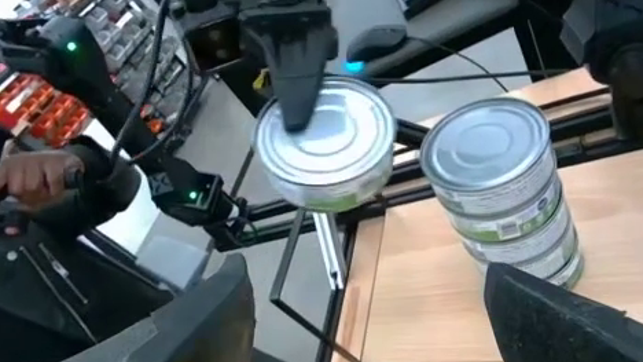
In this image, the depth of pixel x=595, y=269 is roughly 35.2 cm.
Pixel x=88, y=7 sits 373.2 cm from the camera.
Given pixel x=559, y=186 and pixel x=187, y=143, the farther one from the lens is pixel x=187, y=143.
